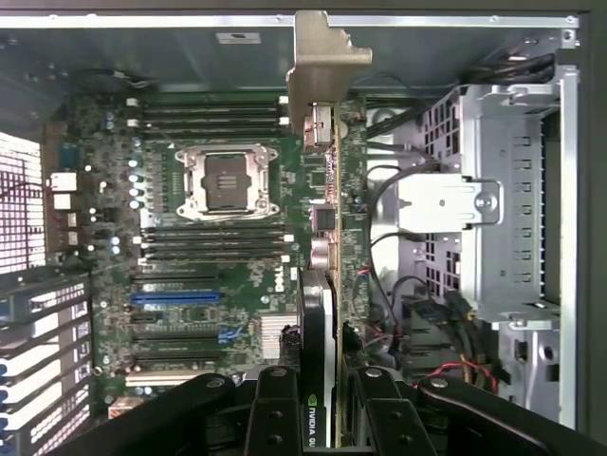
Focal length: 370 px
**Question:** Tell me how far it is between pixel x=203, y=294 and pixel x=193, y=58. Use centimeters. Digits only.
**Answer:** 22.0

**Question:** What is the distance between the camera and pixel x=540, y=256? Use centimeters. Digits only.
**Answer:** 31.0

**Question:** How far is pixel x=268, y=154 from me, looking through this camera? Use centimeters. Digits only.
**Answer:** 37.9

